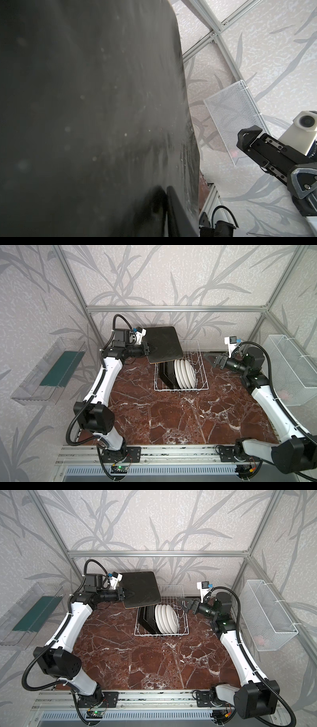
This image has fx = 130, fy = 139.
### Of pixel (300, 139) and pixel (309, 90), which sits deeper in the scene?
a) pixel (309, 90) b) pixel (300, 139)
a

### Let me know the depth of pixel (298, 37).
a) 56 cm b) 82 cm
a

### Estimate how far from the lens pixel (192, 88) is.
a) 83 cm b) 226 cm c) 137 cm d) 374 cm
a

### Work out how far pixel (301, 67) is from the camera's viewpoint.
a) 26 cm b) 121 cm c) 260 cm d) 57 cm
d

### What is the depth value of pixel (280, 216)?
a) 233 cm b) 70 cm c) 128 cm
b

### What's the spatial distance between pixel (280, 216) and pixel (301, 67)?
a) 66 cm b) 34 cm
a

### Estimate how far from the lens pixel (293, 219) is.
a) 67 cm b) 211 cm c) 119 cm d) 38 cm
a

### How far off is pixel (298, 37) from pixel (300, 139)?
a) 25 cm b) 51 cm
b

